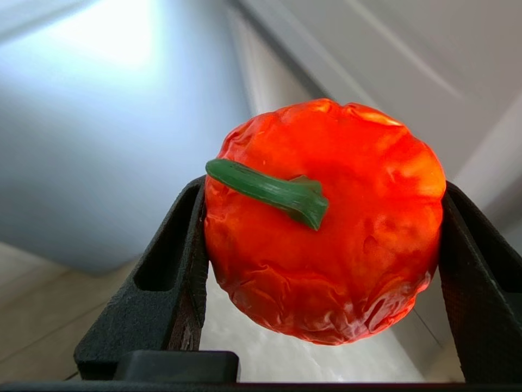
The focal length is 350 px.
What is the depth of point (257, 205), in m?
0.089
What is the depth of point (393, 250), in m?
0.085
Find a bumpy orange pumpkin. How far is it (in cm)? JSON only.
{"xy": [323, 223], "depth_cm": 8.6}
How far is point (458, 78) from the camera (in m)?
0.170
